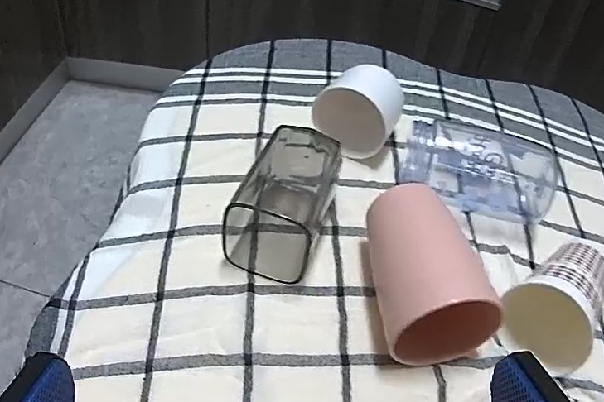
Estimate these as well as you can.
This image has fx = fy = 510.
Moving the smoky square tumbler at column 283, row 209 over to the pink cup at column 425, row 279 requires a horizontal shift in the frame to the right.
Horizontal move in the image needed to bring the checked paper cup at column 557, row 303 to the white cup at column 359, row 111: left.
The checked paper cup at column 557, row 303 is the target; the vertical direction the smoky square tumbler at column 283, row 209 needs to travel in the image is down.
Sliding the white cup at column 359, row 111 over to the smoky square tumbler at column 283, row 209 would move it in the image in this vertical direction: down.
